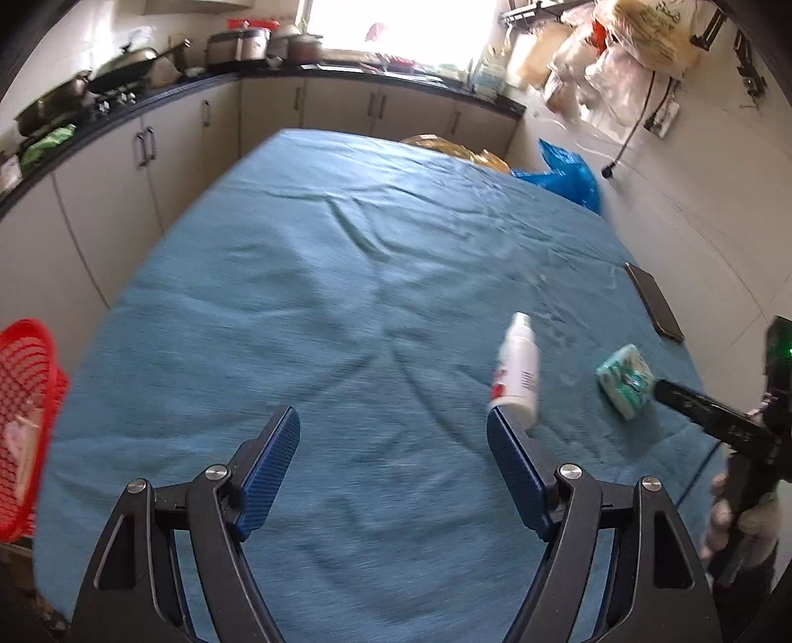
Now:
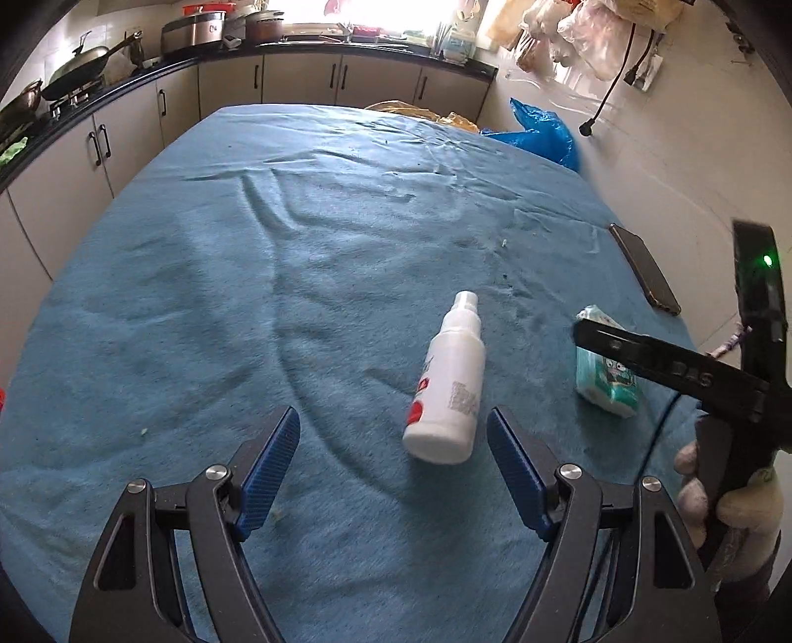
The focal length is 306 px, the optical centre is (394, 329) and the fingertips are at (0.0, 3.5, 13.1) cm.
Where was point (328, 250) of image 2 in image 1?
[415, 273]
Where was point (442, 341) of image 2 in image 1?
[510, 345]
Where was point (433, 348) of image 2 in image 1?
[503, 351]
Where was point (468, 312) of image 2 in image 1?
[525, 328]
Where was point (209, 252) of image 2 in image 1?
[315, 263]
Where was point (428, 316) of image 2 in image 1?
[493, 330]
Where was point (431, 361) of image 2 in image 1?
[505, 359]
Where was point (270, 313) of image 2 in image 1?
[379, 318]
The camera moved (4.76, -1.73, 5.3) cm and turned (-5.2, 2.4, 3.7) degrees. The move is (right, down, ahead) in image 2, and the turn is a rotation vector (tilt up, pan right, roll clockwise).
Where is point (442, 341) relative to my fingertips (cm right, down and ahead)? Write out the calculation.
In image 1: (510, 345)
Lens distortion: too large to triangulate
Depth by eye ≈ 14.2 cm
Right of the camera = (x - centre x) × depth / focal length = (442 - 394) × 14.2 / 306 = 2.2 cm
Down from the camera = (y - centre y) × depth / focal length = (341 - 329) × 14.2 / 306 = 0.6 cm
From the fingertips = (right, down, depth) - fingertips = (2.2, 0.6, 14.2) - (0.0, 3.5, 13.1) = (2.2, -2.9, 1.1) cm
Between the fingers? no
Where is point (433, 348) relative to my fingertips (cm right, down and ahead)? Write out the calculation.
In image 1: (503, 351)
Lens distortion: too large to triangulate
Depth by eye ≈ 14.3 cm
Right of the camera = (x - centre x) × depth / focal length = (433 - 394) × 14.3 / 306 = 1.8 cm
Down from the camera = (y - centre y) × depth / focal length = (348 - 329) × 14.3 / 306 = 0.9 cm
From the fingertips = (right, down, depth) - fingertips = (1.8, 0.9, 14.3) - (0.0, 3.5, 13.1) = (1.8, -2.6, 1.2) cm
Between the fingers? no
